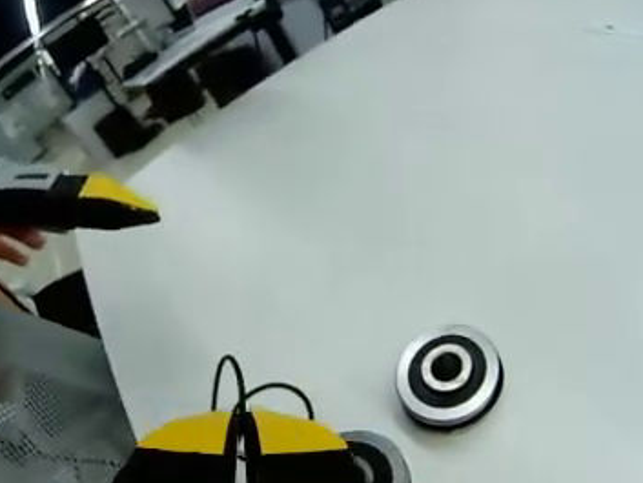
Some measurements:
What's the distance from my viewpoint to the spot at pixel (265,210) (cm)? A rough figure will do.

roughly 29 cm

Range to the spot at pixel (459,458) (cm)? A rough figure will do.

roughly 13 cm

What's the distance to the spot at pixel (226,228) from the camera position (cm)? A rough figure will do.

roughly 30 cm

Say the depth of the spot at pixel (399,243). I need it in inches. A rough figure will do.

roughly 9 in

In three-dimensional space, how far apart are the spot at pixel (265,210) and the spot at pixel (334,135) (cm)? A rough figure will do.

roughly 10 cm

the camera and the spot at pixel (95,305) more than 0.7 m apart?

no

